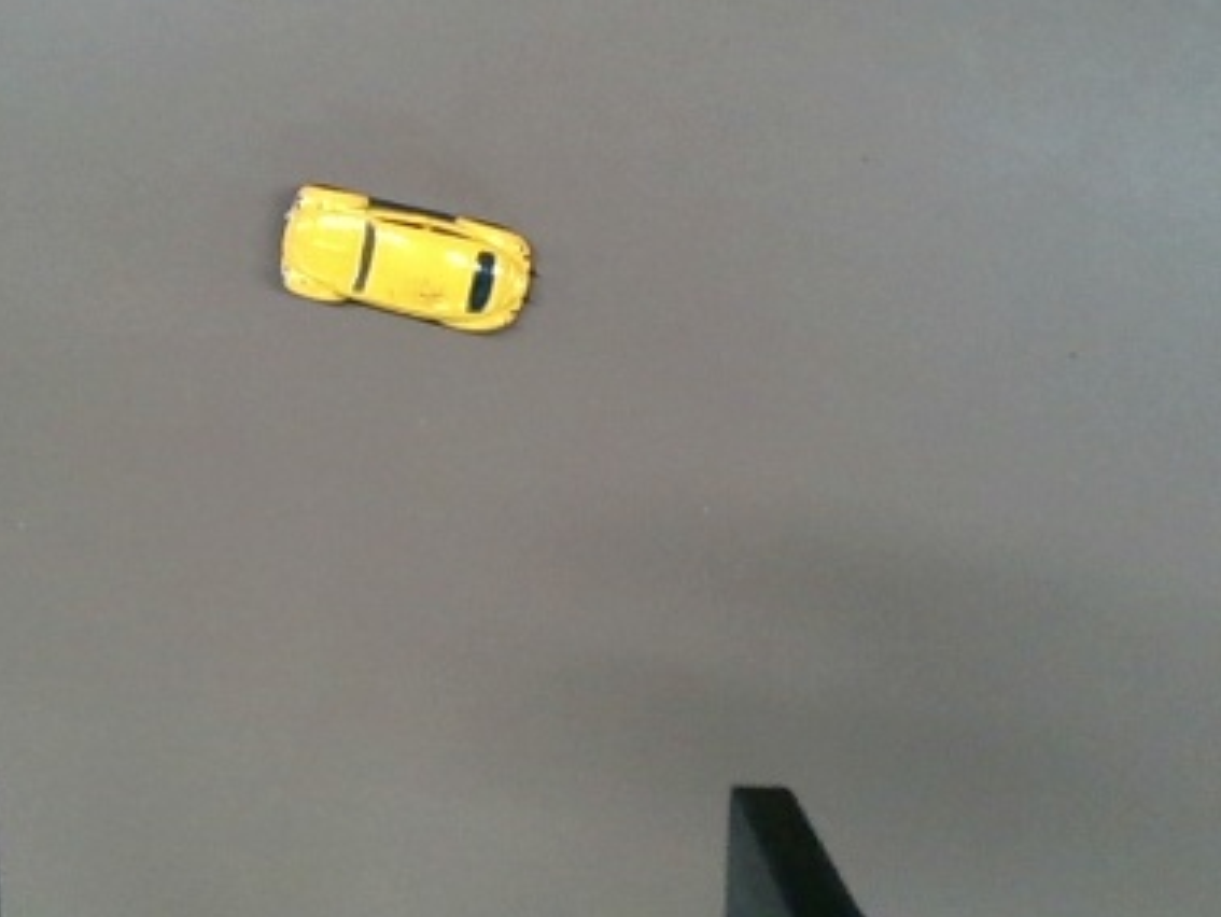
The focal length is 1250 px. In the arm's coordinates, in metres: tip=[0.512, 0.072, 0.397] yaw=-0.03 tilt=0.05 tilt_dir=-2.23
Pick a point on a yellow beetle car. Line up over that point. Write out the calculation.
Yellow beetle car: at (421, 263)
Spot straight below the gripper: (445, 353)
Gap right in the image ≈ -0.008 m
Gap up in the image ≈ 0.043 m
Image right, in the arm's axes = (cos(yaw), sin(yaw)) = (cos(-0.03), sin(-0.03)) = (1.000, -0.030)
Image up, in the arm's axes = (-sin(yaw), cos(yaw)) = (0.030, 1.000)
Move = gap right × image right + gap up × image up = -0.008 × (1.000, -0.030) + 0.043 × (0.030, 1.000) = (-0.007, 0.043) m
New position = tip + move = (0.512, 0.072) + (-0.007, 0.043) = (0.505, 0.115) m
Distance to move = √((-0.007)² + 0.043²) = 0.044 m
Lined up before moving (within 0.02 m)? 0.044 ≥ 0.02, so no
